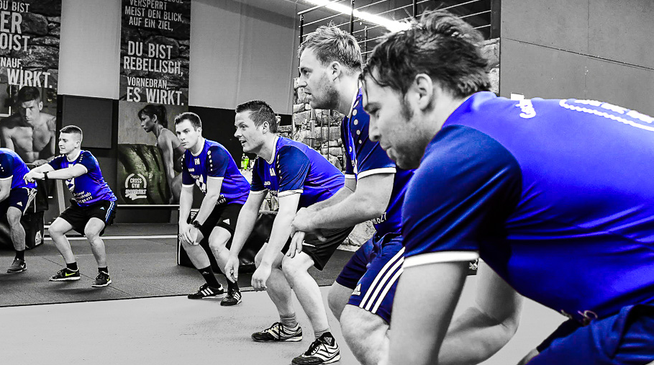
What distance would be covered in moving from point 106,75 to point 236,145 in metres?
3.33

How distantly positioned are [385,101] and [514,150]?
0.30m

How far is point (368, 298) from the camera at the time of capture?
2.14 meters

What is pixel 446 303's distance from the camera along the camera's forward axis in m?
1.04

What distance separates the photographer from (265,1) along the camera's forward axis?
16150mm

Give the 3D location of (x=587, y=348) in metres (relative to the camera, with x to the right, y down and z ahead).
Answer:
(0.40, 0.25, 1.03)

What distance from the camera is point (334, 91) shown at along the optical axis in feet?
9.34

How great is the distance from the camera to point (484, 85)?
1.27 meters

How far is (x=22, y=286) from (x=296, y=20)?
471 inches

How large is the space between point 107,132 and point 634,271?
13809 millimetres

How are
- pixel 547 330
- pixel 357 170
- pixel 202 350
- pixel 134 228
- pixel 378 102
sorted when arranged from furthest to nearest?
pixel 134 228
pixel 547 330
pixel 202 350
pixel 357 170
pixel 378 102

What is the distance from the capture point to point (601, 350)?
1.02 m

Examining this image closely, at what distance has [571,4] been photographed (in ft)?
28.5

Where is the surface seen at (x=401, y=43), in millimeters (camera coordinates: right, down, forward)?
(139, -264, 1269)

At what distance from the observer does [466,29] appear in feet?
4.25

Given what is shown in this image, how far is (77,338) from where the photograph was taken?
13.2 ft

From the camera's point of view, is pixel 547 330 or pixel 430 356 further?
pixel 547 330

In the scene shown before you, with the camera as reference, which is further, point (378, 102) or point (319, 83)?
point (319, 83)

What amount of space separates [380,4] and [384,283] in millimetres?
15890

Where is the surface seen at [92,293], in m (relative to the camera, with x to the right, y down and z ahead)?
(-2.11, 1.00, 5.70)

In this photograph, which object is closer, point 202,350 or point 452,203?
point 452,203

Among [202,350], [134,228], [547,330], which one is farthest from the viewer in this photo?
[134,228]

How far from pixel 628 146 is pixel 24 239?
7007 mm
